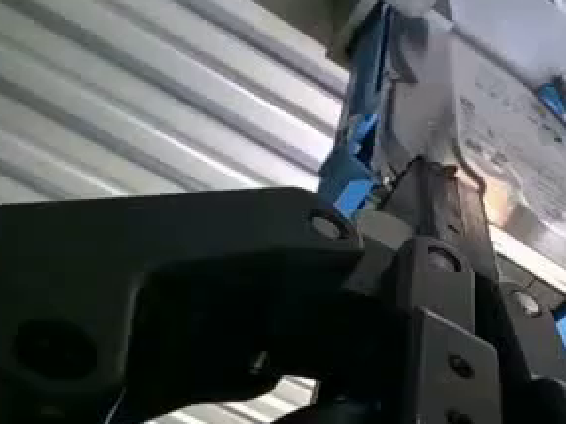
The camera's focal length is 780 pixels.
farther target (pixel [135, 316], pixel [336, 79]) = pixel [336, 79]
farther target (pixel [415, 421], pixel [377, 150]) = pixel [377, 150]
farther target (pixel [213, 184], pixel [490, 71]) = pixel [213, 184]
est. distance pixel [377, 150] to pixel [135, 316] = 12.7 centimeters
